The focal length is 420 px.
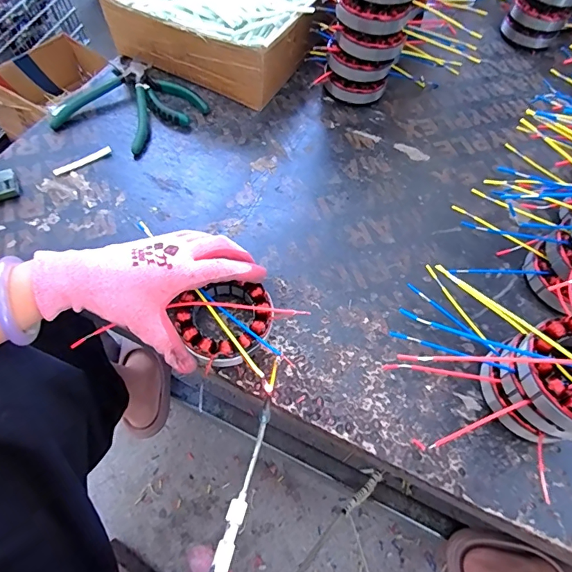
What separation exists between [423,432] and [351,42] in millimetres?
446

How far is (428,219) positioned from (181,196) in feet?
0.941

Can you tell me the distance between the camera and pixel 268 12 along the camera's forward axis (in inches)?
20.09

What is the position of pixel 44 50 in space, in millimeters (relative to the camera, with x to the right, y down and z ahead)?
(-589, -579, 996)

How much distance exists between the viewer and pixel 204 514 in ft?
2.749

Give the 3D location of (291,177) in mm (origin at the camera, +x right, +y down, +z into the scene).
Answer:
(7, -132, 493)

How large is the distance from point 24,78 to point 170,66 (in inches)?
27.88

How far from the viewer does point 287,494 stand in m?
0.852

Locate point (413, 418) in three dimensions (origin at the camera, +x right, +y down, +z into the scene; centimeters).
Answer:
(11.3, 11.5, 37.3)

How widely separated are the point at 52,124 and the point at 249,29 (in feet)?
0.886

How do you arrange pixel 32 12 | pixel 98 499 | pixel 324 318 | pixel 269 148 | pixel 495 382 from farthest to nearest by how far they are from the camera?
pixel 32 12 > pixel 98 499 > pixel 269 148 > pixel 324 318 > pixel 495 382

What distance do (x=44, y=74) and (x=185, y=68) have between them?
29.32 inches

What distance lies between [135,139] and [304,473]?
2.281ft

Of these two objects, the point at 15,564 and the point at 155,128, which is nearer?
the point at 15,564

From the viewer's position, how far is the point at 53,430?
0.403 m

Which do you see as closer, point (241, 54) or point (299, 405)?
point (299, 405)

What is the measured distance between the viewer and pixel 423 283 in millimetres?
437

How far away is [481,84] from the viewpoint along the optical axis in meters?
0.602

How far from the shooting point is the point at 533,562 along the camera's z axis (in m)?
0.613

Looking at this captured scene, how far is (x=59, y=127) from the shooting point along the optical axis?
50.9 centimetres

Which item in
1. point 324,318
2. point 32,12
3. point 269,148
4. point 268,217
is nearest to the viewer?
point 324,318

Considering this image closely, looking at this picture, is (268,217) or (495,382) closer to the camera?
(495,382)

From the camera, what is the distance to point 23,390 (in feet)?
1.188
